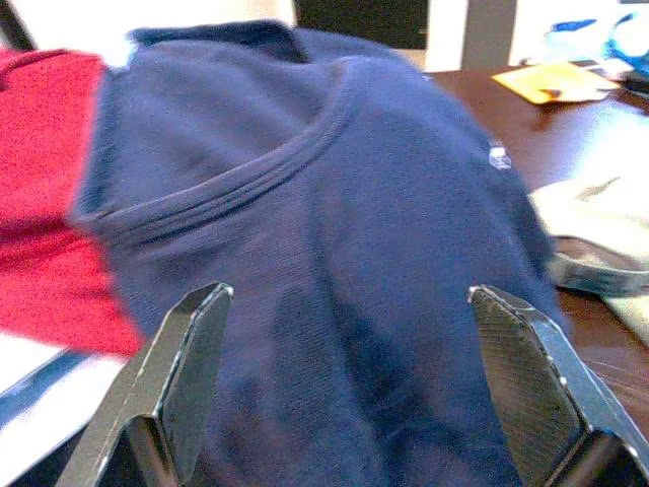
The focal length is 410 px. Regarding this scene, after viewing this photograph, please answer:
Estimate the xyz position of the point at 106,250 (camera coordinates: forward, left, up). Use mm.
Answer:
(145, 77, -3)

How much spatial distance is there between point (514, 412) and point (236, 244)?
105 mm

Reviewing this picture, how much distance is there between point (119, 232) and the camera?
14.3 centimetres

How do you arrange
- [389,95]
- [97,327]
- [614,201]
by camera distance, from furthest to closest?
[614,201]
[389,95]
[97,327]

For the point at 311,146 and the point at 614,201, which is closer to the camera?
the point at 311,146

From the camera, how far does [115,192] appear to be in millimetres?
152

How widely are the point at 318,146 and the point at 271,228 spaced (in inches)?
1.55

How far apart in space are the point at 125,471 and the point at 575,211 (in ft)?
1.24

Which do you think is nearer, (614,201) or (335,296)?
(335,296)

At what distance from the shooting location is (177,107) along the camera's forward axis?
181mm

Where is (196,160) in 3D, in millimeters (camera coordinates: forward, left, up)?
(162, 51, 32)

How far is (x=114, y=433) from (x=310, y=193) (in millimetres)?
112

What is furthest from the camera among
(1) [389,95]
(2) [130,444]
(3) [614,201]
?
(3) [614,201]

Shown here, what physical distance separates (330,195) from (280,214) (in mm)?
22

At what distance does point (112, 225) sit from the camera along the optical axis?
142 millimetres

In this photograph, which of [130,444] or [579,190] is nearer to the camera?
[130,444]

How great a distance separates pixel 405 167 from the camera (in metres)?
0.18

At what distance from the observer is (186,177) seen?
0.16 metres

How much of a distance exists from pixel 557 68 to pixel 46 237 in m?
0.78

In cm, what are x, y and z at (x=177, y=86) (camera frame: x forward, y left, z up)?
(18.8, 6.8, 7.1)

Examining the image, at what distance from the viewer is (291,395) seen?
0.14m

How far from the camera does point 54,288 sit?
0.487 ft

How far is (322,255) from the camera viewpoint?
0.16 m
